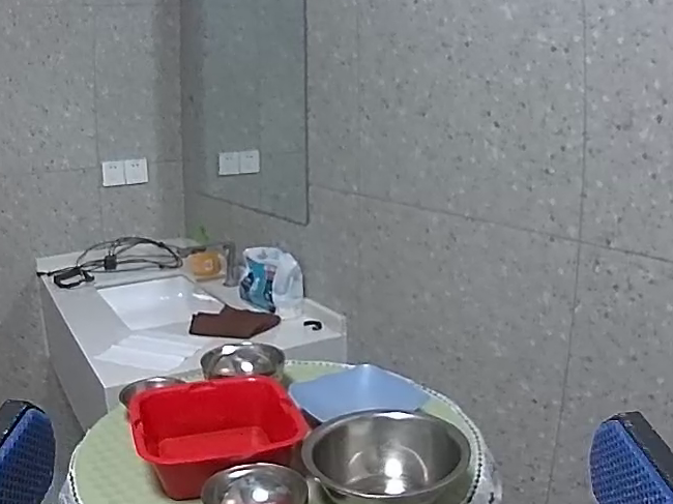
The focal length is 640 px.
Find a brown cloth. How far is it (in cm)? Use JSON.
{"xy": [240, 324], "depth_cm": 168.1}
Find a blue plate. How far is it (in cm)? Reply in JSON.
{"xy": [355, 389], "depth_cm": 116.5}
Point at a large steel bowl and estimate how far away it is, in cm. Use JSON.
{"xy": [378, 464], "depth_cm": 92.4}
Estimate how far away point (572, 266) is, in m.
0.919
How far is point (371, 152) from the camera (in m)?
1.363
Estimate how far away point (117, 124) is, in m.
2.394
